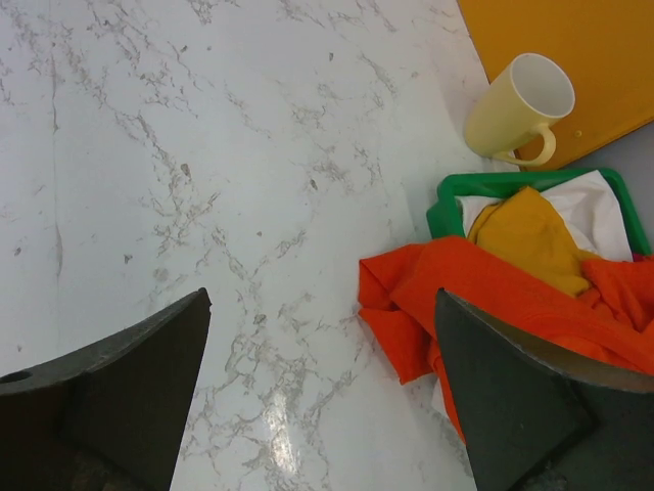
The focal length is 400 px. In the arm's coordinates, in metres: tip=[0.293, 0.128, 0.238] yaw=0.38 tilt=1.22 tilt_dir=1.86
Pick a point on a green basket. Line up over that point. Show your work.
Green basket: at (491, 186)
Where the gripper would land: (262, 353)
Gap right in the picture ≈ 0.226 m
Gap up in the picture ≈ 0.167 m
Picture right, in the arm's axes = (cos(yaw), sin(yaw)) = (cos(0.38), sin(0.38)) = (0.929, 0.371)
Picture up, in the arm's axes = (-sin(yaw), cos(yaw)) = (-0.371, 0.929)
Move = gap right · picture right + gap up · picture up = 0.226 · (0.929, 0.371) + 0.167 · (-0.371, 0.929) = (0.148, 0.239) m
New position = tip + move = (0.293, 0.128) + (0.148, 0.239) = (0.441, 0.367) m
Length of the move = √(0.148² + 0.239²) = 0.281 m
Already lined up (within 0.02 m)? 0.281 ≥ 0.02, so no
